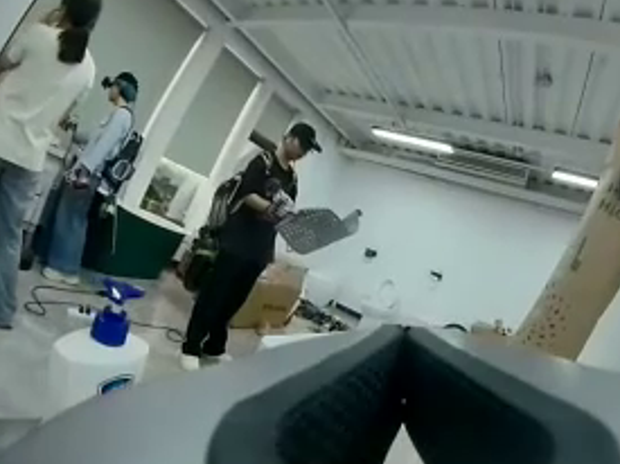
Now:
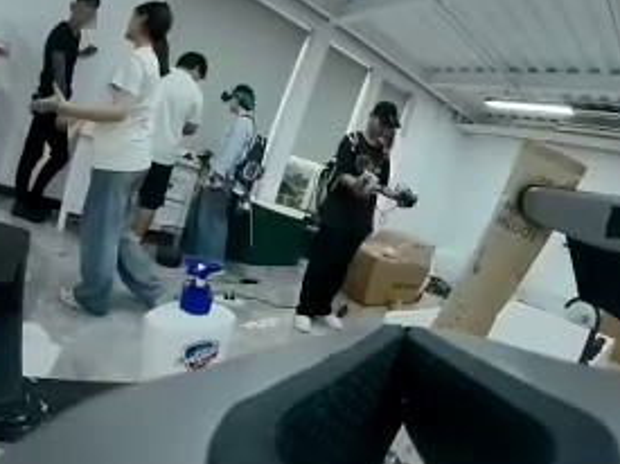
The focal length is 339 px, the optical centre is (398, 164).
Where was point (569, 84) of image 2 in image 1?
[451, 124]
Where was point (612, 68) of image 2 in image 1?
[492, 116]
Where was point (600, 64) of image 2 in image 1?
[483, 110]
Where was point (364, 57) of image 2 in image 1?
[257, 66]
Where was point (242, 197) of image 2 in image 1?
[107, 197]
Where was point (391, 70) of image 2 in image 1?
[282, 84]
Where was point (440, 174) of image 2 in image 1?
[319, 194]
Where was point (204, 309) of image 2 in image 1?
[119, 340]
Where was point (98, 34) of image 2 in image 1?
out of view
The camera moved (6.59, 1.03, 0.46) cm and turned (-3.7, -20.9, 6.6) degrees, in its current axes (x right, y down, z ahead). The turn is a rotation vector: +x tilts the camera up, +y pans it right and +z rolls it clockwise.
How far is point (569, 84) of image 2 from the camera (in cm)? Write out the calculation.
Same point in image 1: (451, 124)
Lens distortion: too large to triangulate
Estimated depth ≈ 343.8 cm
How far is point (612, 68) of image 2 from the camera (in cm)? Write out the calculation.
Same point in image 1: (492, 116)
Lens distortion: too large to triangulate
Estimated depth ≈ 306.4 cm
